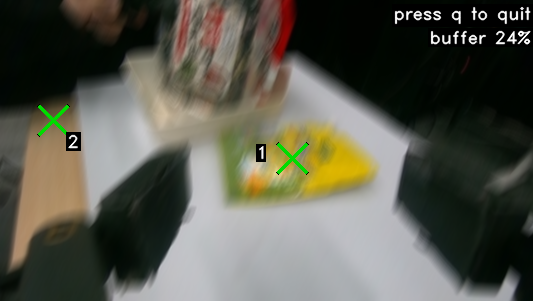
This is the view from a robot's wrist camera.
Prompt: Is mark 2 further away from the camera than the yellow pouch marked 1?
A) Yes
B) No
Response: A

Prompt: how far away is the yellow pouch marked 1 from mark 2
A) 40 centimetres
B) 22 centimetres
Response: A

